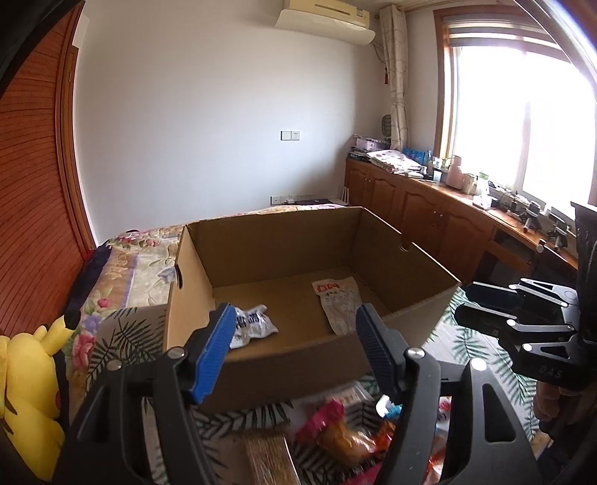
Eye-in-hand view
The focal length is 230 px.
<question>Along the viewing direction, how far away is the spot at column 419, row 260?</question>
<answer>It's 0.3 meters away.</answer>
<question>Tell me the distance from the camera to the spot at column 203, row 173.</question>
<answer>1.7 meters.</answer>
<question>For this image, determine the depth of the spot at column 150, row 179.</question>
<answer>I'd say 1.6 meters.</answer>
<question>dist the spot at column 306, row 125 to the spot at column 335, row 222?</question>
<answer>1.8 meters</answer>
